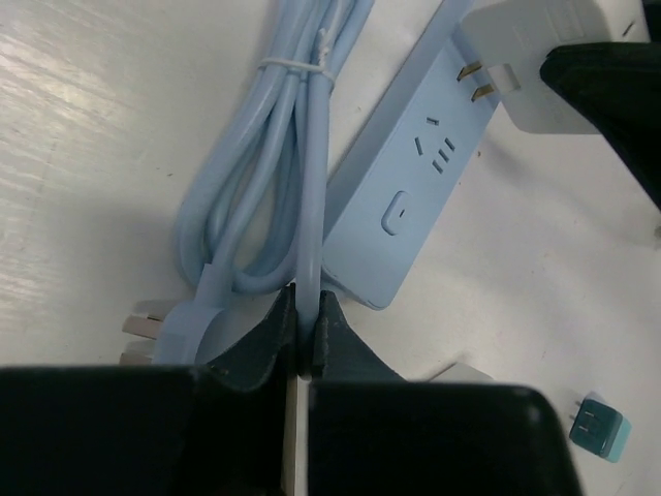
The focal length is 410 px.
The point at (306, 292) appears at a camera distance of 0.120 m.
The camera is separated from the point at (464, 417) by 0.032 m.
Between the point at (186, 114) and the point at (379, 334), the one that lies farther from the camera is the point at (379, 334).
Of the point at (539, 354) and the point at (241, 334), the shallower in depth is the point at (241, 334).
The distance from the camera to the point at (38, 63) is 0.125 m.
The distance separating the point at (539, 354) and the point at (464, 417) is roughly 0.316 m.
